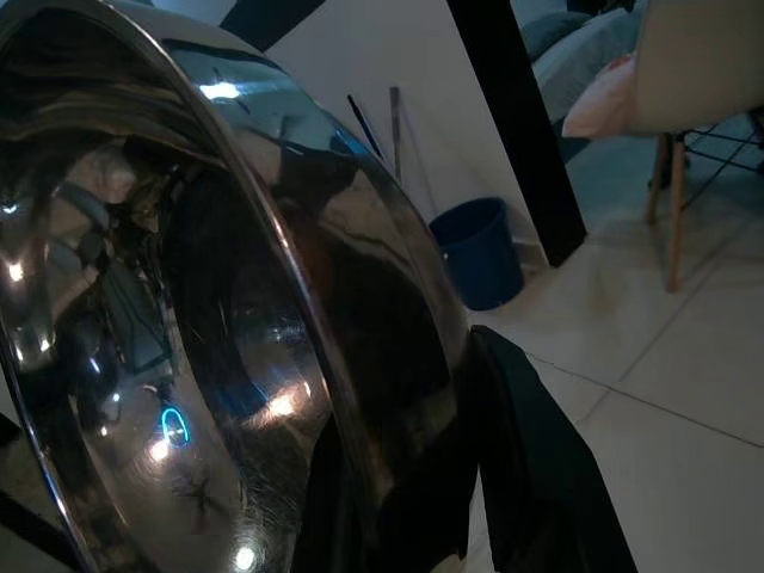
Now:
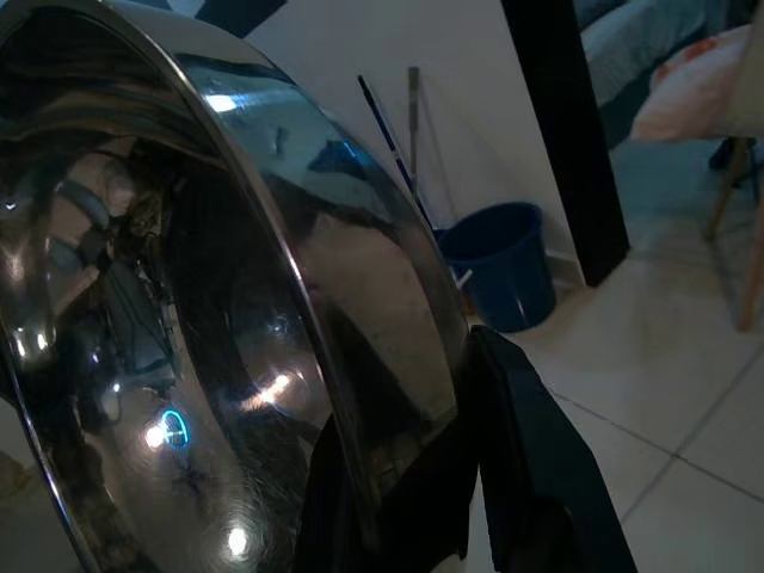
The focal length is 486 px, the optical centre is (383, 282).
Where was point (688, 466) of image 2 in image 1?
[621, 396]
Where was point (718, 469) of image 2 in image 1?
[643, 396]
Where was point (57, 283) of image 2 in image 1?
moved
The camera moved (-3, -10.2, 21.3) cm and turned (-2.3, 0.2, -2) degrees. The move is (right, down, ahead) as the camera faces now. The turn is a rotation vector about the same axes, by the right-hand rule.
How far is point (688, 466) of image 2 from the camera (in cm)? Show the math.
In image 1: (621, 396)
Lens distortion: small
Without the rotation = (621, 396) rotated by (2.3, -0.2, 2) degrees = (613, 384)
Parallax in y = 384 - 466 = -82 px
Pixels from centre = 384 - 282 = 102 px
Depth = (focal length * move down - pixels from centre * move ahead) / parallax = (486 * (-10.2) - 102 * 21.3) / (-82) = (-4957.2 - 2172.6) / (-82) = -7129.8 / (-82) = 86.9 cm
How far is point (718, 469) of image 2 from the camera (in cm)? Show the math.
In image 1: (643, 396)
Lens distortion: small
Without the rotation = (643, 396) rotated by (2.3, -0.2, 2) degrees = (635, 384)
Parallax in y = 384 - 469 = -85 px
Pixels from centre = 384 - 282 = 102 px
Depth = (focal length * move down - pixels from centre * move ahead) / parallax = (486 * (-10.2) - 102 * 21.3) / (-85) = (-4957.2 - 2172.6) / (-85) = -7129.8 / (-85) = 83.9 cm
